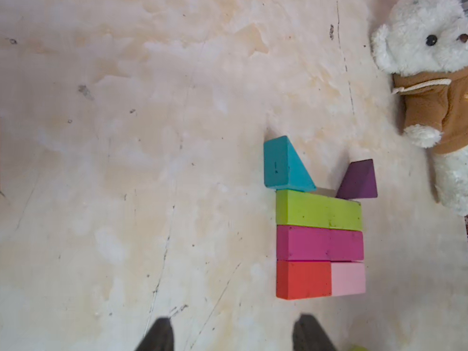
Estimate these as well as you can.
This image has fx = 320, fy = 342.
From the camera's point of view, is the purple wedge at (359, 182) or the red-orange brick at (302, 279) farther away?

The purple wedge.

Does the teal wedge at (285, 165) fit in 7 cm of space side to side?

Yes.

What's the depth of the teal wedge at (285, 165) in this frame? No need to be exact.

28 cm.

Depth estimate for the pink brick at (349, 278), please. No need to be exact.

33 cm.

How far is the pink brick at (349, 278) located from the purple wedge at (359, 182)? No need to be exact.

9 cm.

